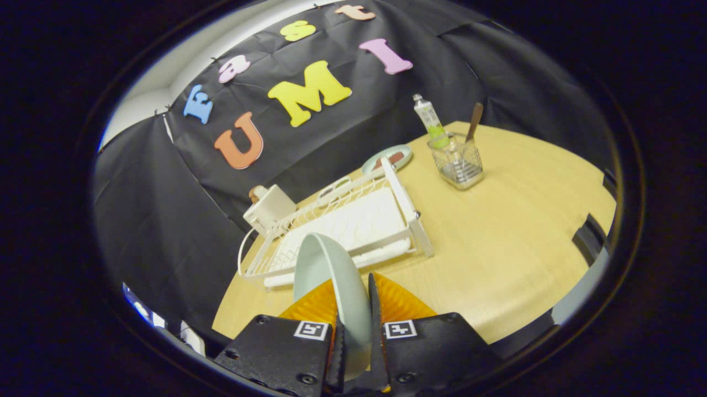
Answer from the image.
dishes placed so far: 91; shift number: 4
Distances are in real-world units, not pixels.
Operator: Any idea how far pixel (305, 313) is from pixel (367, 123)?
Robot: 83.3 centimeters.
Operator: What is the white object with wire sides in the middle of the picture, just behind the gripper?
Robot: A dish rack
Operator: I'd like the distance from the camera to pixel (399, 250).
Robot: 26.1 centimeters.
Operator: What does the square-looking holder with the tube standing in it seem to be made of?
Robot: It seems to be made of clear glass or plastic.
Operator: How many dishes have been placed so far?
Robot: So far, 91 dishes have been placed.
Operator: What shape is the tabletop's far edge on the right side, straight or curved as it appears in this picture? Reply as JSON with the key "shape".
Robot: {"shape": "curved"}
